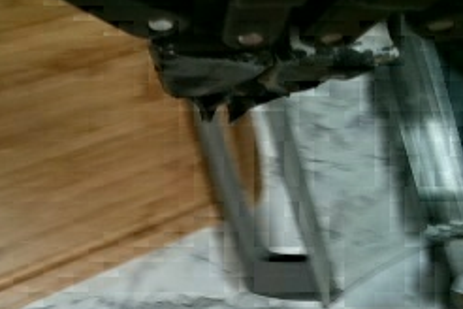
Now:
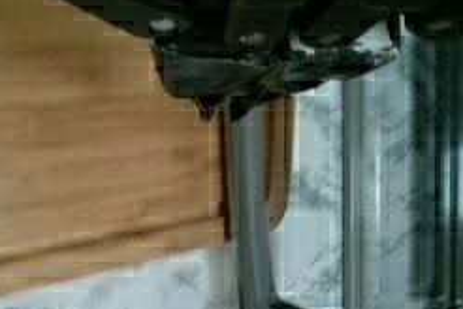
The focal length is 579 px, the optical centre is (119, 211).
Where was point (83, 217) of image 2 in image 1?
[109, 225]
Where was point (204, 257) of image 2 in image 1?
[208, 235]
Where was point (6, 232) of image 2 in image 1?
[58, 245]
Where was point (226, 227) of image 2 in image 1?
[219, 211]
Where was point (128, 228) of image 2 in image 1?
[144, 226]
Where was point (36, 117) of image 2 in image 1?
[61, 166]
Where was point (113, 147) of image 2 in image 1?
[119, 173]
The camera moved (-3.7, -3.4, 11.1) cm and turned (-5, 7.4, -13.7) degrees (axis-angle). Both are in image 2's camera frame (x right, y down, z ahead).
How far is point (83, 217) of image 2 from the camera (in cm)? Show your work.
In image 1: (109, 225)
Lens distortion: small
Without the rotation = (109, 225) rotated by (5, -7.4, 13.7) degrees = (37, 163)
Disparity in y = 163 − 217 = -54 px
Pixels from centre = 163 − 211 = -48 px
Depth = (focal length × move down − pixels from centre × move ahead) ÷ disparity = (579 × (-3.4) − (-48) × 11.1) ÷ (-54) = (-1968.6 − (-532.8)) ÷ (-54) = -1435.8 ÷ (-54) = 26.6 cm
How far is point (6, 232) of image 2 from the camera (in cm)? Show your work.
In image 1: (58, 245)
Lens distortion: small
Without the rotation = (58, 245) rotated by (5, -7.4, 13.7) degrees = (-19, 170)
Disparity in y = 170 − 232 = -62 px
Pixels from centre = 170 − 211 = -41 px
Depth = (focal length × move down − pixels from centre × move ahead) ÷ disparity = (579 × (-3.4) − (-41) × 11.1) ÷ (-62) = (-1968.6 − (-455.1)) ÷ (-62) = -1513.5 ÷ (-62) = 24.4 cm
